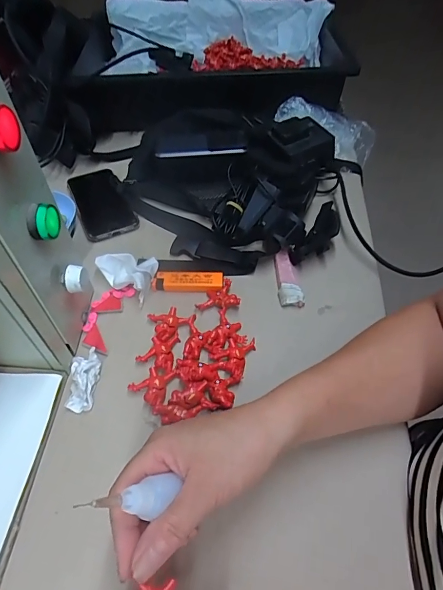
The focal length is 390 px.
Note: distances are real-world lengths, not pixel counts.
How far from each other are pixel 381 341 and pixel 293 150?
302 millimetres

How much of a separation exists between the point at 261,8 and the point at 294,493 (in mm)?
860

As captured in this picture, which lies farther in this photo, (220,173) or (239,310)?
(220,173)

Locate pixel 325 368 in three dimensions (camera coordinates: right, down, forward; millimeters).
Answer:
(85, 60, 317)

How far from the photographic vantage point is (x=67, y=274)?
353 millimetres

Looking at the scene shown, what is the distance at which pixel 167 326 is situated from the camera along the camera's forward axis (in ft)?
1.31

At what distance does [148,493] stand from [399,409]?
21.2 centimetres

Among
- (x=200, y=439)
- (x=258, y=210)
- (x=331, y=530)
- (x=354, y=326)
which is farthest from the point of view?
(x=258, y=210)

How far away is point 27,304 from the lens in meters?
0.30

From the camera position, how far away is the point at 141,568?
219mm

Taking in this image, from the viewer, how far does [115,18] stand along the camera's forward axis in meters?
0.77

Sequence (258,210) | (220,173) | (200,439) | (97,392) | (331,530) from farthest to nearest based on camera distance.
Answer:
(220,173), (258,210), (97,392), (331,530), (200,439)

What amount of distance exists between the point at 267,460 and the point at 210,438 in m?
0.04

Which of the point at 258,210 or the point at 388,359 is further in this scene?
the point at 258,210

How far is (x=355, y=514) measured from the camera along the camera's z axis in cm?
31.1

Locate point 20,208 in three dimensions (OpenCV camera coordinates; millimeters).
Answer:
(-149, -64, 289)

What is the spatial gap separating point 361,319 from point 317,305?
1.94 inches

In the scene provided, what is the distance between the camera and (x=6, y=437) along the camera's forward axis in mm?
331

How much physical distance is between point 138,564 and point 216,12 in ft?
3.09

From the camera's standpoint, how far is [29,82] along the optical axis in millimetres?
629

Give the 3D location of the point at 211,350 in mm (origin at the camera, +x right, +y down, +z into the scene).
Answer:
(-11, 55, 390)

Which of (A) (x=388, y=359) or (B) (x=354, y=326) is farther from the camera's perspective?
(B) (x=354, y=326)

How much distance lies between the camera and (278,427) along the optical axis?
0.26m
